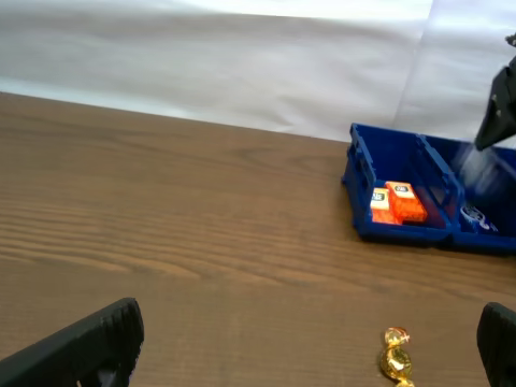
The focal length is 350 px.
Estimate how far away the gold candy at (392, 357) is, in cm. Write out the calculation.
Actual span ~ 2.3 cm
Opposite edges: (380, 359), (409, 356)
Apparent span = sqrt((409 - 380)**2 + (359 - 356)**2) = 29 px
Distance from the camera = focal length * actual span / apparent span = 350 * 2.3 / 29 = 27.8 cm
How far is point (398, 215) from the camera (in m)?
0.395
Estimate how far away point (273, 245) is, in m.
0.363
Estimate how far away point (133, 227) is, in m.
0.348
